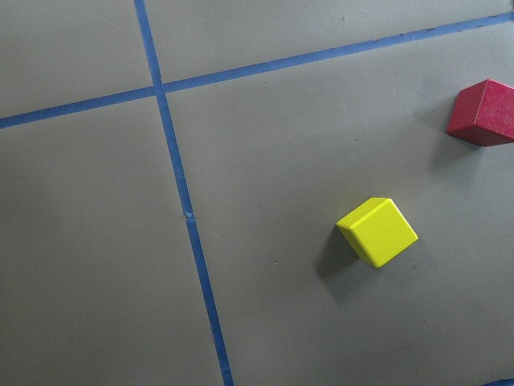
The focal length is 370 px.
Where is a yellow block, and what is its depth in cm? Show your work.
Position in the image: (375, 228)
Edge pixels: (359, 206), (395, 256)
Apparent size = sqrt((395 - 359)**2 + (256 - 206)**2) = 62 px
Physical size ~ 6.2 cm
Depth = focal length * physical size / apparent size = 370 * 6.2 / 62 = 37.0 cm
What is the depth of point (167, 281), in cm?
38.5
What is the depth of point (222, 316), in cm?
39.0
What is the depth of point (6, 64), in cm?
37.2
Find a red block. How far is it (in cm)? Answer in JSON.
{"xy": [483, 116], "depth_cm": 35.8}
